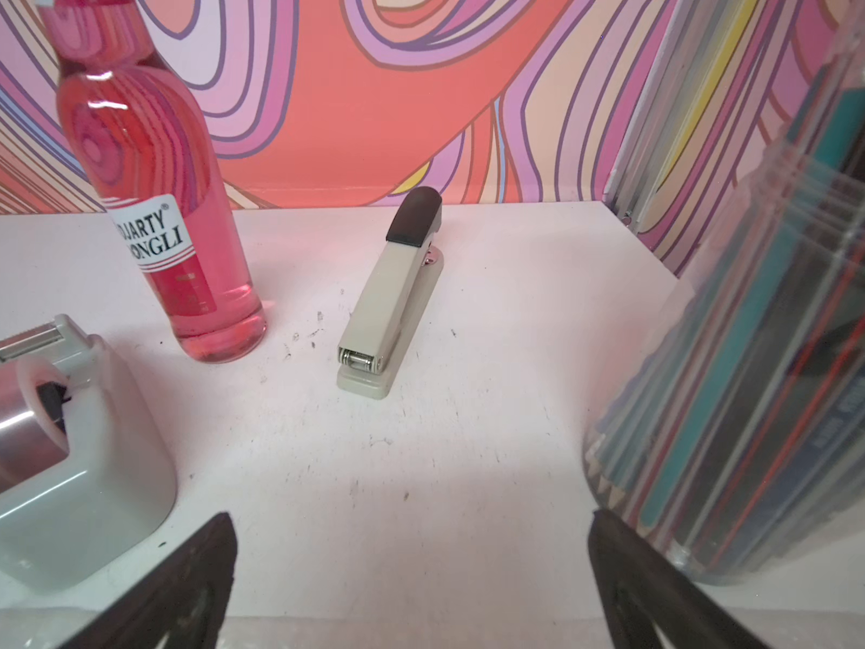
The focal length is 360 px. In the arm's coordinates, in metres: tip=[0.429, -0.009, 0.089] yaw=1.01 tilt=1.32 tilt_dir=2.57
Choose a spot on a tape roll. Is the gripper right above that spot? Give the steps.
Tape roll: pixel (13, 431)
Going straight down, the gripper lands at: (410, 616)
Error right in the image ≈ -0.151 m
Error up in the image ≈ 0.039 m
Image right, in the arm's axes = (cos(yaw), sin(yaw)) = (cos(1.01), sin(1.01)) = (0.532, 0.847)
Image up, in the arm's axes = (-sin(yaw), cos(yaw)) = (-0.847, 0.532)
Move = error right · image right + error up · image up = -0.151 · (0.532, 0.847) + 0.039 · (-0.847, 0.532) = (-0.113, -0.107) m
Target = tip + move = (0.429, -0.009) + (-0.113, -0.107) = (0.316, -0.116) m
Distance to move = √((-0.113)² + (-0.107)²) = 0.156 m
Lined up (within 0.02 m)? 0.156 ≥ 0.02, so no
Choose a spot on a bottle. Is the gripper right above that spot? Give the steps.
Bottle: pixel (128, 109)
Going straight down, the gripper lands at: (410, 616)
Error right in the image ≈ -0.121 m
Error up in the image ≈ 0.126 m
Image right, in the arm's axes = (cos(yaw), sin(yaw)) = (cos(1.01), sin(1.01)) = (0.532, 0.847)
Image up, in the arm's axes = (-sin(yaw), cos(yaw)) = (-0.847, 0.532)
Move = error right · image right + error up · image up = -0.121 · (0.532, 0.847) + 0.126 · (-0.847, 0.532) = (-0.171, -0.035) m
Target = tip + move = (0.429, -0.009) + (-0.171, -0.035) = (0.258, -0.044) m
Distance to move = √((-0.171)² + (-0.035)²) = 0.175 m
Lined up (within 0.02 m)? 0.175 ≥ 0.02, so no
